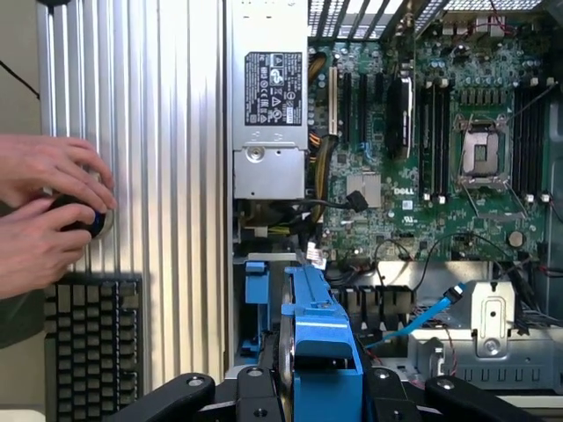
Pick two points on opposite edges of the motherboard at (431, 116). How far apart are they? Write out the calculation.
Physical span ≈ 28.2 cm
Endpoints: (431, 31), (431, 246)
Apparent span = 246 − 31 = 215 px
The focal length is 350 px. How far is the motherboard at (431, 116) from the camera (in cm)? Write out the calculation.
Depth = focal length × physical span / apparent span = 350 × 28.2 / 215 = 45.9 cm
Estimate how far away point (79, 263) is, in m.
0.48
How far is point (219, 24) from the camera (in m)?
0.47
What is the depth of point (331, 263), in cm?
46.6
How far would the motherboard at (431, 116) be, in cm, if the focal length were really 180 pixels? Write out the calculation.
Depth = focal length × physical span / apparent span = 180 × 28.2 / 215 = 23.6 cm
